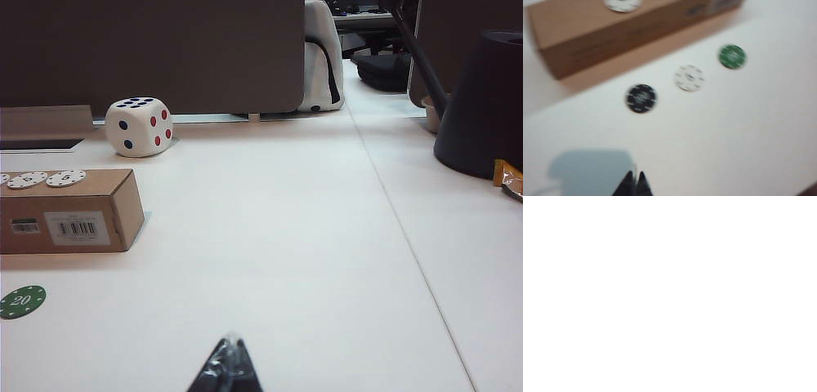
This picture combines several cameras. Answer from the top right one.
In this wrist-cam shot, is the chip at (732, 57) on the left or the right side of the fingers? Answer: Right
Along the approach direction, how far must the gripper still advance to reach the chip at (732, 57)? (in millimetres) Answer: ~244 millimetres
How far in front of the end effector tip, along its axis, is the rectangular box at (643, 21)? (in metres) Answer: ~0.215 metres
